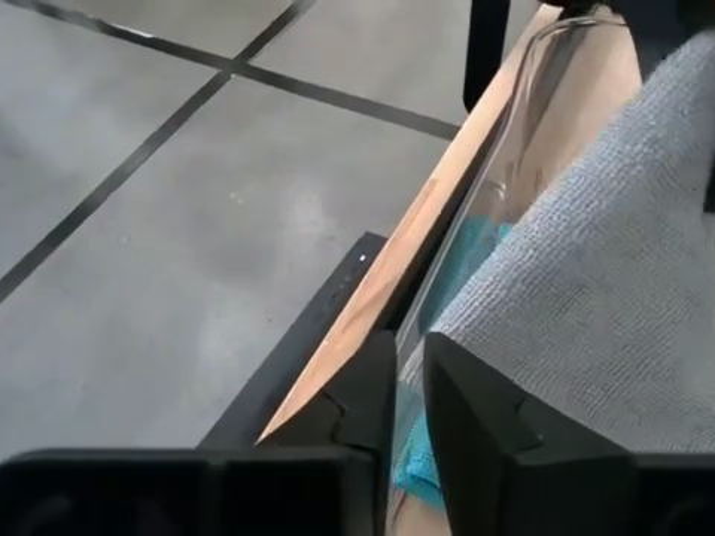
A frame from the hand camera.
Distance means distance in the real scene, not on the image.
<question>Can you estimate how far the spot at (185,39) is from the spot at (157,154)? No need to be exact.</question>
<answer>0.7 metres.</answer>
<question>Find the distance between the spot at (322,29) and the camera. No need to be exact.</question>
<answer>2.0 metres.</answer>
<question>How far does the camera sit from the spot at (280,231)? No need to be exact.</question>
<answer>1.4 metres.</answer>
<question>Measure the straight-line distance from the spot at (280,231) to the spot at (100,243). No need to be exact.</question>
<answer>0.6 metres.</answer>
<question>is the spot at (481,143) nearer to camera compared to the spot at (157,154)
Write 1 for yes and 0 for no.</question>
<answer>1</answer>
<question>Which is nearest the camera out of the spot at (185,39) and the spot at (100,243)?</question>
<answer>The spot at (100,243).</answer>
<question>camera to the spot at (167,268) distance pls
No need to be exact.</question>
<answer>1.4 metres.</answer>
